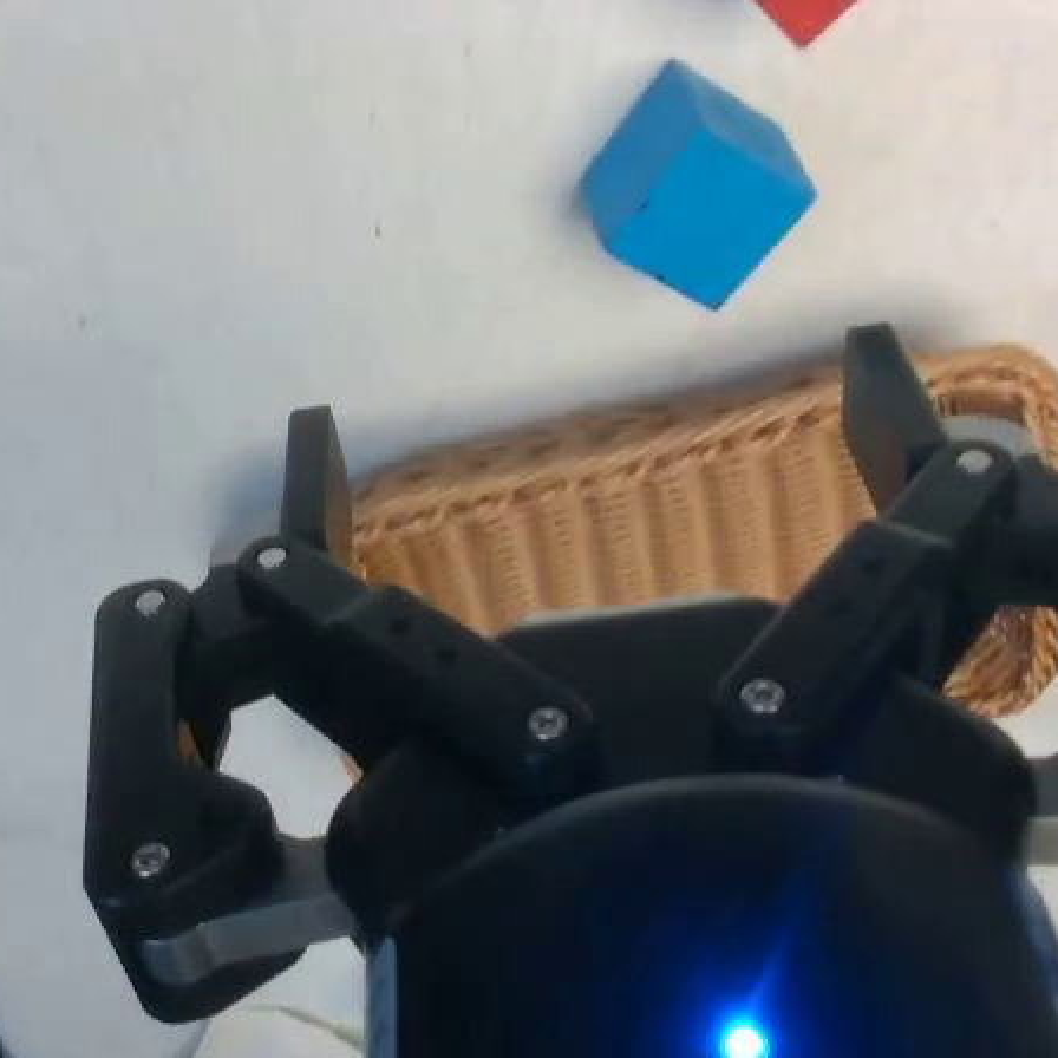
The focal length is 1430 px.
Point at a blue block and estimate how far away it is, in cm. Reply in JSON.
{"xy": [697, 183], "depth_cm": 44.9}
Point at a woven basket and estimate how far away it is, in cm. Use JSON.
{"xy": [624, 506], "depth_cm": 58.8}
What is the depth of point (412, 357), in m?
0.548
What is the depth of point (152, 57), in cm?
46.2
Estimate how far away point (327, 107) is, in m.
0.477
